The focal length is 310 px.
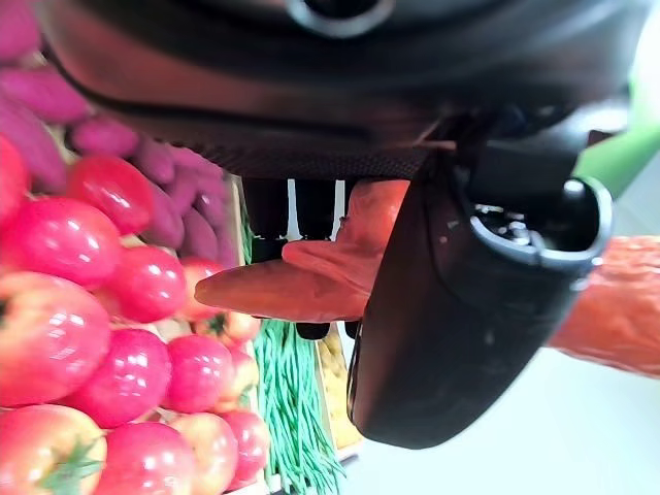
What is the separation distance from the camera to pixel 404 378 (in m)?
0.068

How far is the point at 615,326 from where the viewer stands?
8.8 cm

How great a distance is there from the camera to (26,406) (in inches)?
6.51

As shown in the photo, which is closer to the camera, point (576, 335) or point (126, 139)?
point (576, 335)

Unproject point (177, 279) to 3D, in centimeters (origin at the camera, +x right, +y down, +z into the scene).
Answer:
(-16.6, 1.9, 30.9)

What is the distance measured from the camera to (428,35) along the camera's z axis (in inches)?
1.63

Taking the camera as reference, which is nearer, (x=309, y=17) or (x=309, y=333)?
(x=309, y=17)

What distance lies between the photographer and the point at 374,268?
0.105 metres

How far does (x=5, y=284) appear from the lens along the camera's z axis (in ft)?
0.570

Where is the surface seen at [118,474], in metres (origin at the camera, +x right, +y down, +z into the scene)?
(-0.142, 0.133, 0.194)

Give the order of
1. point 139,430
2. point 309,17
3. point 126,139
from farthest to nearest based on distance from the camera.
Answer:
1. point 126,139
2. point 139,430
3. point 309,17

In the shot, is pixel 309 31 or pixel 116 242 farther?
pixel 116 242

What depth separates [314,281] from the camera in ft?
0.384

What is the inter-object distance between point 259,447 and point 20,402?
236 millimetres

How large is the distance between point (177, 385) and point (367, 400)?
0.840ft

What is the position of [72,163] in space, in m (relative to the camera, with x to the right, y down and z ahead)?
(-0.236, -0.084, 0.270)

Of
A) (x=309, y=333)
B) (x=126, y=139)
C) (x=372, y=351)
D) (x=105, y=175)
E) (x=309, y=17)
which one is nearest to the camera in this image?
(x=309, y=17)

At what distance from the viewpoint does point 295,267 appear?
0.396ft

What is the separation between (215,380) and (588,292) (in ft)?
1.010

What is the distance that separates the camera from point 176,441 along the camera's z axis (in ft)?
0.784

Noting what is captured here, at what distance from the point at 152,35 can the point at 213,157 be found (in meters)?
0.037

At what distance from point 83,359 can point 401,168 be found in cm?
22.2

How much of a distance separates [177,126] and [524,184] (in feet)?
0.202
